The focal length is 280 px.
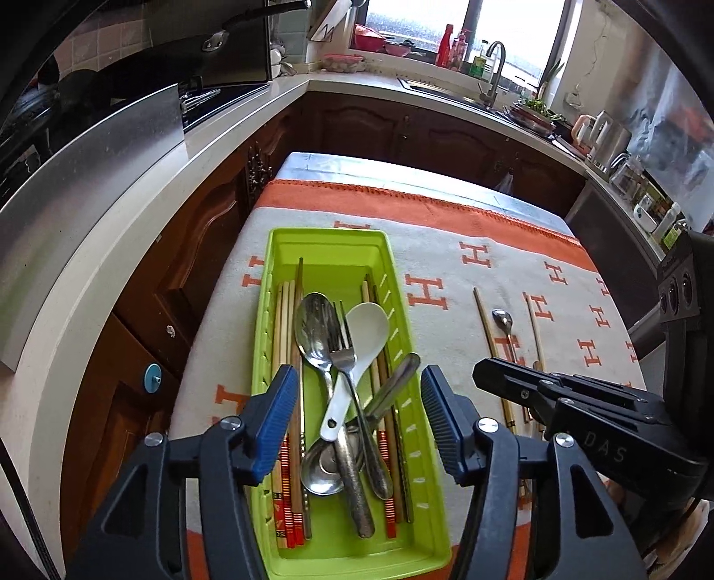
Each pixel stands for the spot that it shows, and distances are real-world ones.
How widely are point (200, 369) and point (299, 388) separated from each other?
0.298ft

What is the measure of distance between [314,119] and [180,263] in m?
0.68

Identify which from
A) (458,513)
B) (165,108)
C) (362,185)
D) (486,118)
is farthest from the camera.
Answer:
(486,118)

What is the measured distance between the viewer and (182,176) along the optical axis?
0.736ft

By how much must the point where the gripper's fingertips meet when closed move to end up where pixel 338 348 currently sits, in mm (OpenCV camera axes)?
(-13, 2, 88)

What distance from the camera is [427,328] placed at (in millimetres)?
265

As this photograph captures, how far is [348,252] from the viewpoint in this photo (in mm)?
283

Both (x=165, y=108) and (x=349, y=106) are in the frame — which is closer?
(x=165, y=108)

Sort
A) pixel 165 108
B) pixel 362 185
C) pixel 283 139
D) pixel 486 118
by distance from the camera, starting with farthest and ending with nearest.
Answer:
pixel 486 118
pixel 283 139
pixel 362 185
pixel 165 108

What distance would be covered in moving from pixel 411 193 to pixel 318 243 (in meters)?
0.22

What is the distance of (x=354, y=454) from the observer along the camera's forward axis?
17.4cm

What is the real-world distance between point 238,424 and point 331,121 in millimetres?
897

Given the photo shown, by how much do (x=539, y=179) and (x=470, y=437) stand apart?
1.10 m

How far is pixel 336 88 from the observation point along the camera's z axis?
0.64 m

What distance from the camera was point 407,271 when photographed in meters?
0.31

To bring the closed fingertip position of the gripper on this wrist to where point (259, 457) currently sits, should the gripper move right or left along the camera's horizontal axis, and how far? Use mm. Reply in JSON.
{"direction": "left", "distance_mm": 28}

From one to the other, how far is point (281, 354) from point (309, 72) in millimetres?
1003

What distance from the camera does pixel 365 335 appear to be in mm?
228

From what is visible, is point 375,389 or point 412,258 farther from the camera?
point 412,258

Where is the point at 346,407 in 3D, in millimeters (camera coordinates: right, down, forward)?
(-7, 76, 190)

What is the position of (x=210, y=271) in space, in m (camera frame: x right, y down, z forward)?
(-0.228, -0.050, 0.388)

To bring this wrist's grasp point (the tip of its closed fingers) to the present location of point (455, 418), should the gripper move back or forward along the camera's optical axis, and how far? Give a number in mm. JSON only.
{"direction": "back", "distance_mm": 52}

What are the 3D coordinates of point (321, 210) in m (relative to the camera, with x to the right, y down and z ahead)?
(-0.046, -0.124, 0.352)

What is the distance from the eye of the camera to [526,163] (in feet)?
2.48

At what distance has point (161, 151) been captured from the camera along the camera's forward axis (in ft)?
0.76

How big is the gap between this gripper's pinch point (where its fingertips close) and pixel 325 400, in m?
0.09

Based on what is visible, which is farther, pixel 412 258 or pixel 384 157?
pixel 384 157
